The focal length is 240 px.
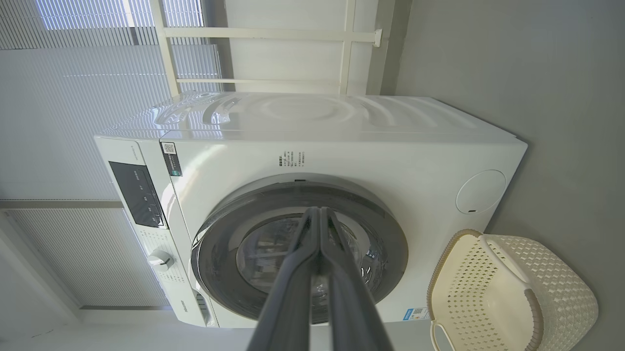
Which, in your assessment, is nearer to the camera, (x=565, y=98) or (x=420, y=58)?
(x=565, y=98)

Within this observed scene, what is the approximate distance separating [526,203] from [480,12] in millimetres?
463

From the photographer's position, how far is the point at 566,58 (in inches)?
14.52

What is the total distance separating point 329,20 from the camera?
1047 mm

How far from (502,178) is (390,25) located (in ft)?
2.534

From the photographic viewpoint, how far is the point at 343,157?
1.399 ft

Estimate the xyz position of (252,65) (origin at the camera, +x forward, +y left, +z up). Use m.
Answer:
(1.106, 0.282, 0.509)

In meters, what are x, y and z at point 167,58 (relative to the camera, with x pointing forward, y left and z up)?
(1.000, 0.620, 0.496)

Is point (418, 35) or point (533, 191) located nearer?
point (533, 191)

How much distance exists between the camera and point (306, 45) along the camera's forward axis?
107.9 cm

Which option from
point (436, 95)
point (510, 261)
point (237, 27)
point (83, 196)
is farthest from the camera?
point (83, 196)

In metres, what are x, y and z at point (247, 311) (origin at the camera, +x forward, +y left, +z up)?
(0.593, 0.163, -0.344)

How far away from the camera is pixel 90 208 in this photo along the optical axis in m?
1.366

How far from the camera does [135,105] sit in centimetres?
112.6

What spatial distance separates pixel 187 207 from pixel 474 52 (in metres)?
0.770

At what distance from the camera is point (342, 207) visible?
1.428ft

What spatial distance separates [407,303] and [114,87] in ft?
4.880

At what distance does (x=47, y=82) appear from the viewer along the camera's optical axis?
3.419 ft

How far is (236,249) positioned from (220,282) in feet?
0.316

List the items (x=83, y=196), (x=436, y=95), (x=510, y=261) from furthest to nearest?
(x=83, y=196)
(x=436, y=95)
(x=510, y=261)

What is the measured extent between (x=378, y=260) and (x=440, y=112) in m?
0.381

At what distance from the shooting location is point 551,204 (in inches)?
16.06

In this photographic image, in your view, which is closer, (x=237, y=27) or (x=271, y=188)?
(x=271, y=188)
